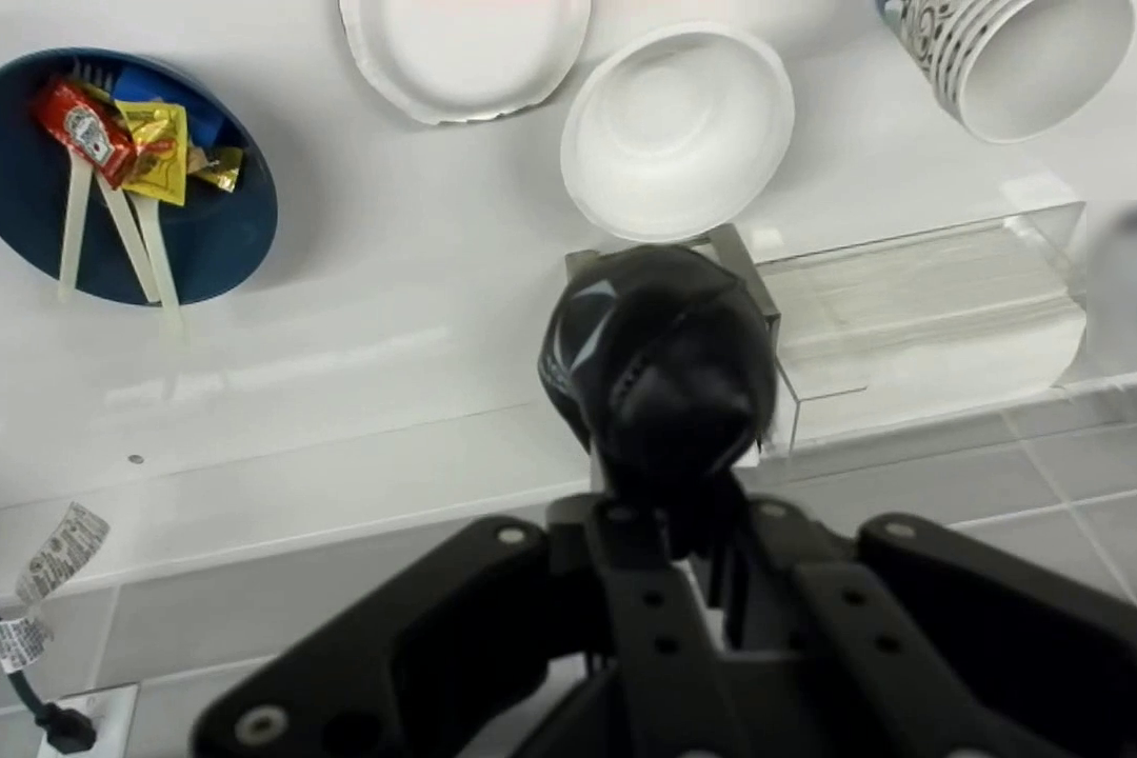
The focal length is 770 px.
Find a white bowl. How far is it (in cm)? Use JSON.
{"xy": [676, 127], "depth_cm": 54.8}
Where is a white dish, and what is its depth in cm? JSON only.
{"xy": [472, 48], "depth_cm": 46.9}
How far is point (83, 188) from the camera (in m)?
0.490
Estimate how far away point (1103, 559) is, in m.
0.594
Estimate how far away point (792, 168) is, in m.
0.590
